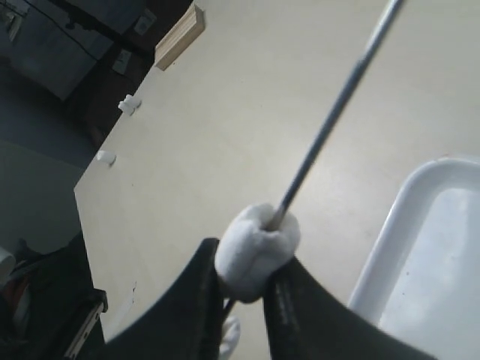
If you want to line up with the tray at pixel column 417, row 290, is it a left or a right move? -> right
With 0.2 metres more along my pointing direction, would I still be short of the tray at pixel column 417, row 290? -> no
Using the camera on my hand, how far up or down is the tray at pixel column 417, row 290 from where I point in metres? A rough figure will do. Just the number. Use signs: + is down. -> +0.07
